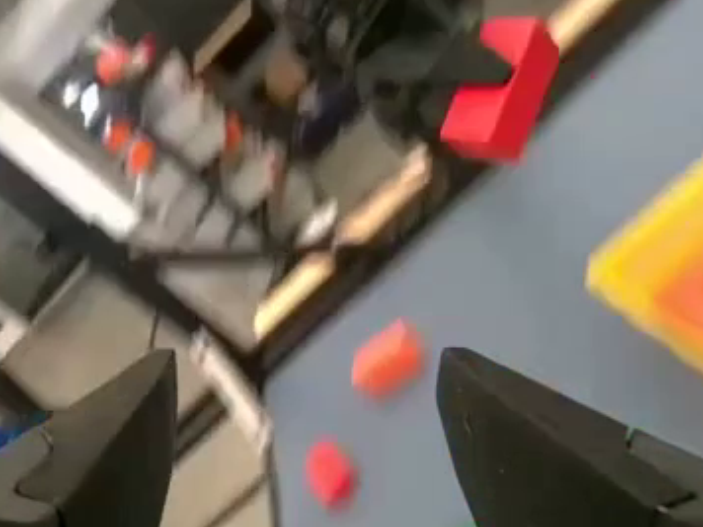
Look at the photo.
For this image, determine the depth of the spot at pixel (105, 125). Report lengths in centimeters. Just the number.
252.3
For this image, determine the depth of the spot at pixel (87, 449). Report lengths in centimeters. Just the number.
6.5
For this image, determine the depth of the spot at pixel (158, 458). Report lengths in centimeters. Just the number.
8.6
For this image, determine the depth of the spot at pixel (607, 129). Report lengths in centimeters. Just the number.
65.5
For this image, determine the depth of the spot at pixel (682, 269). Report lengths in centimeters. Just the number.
45.3
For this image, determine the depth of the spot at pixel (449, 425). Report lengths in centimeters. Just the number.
10.4
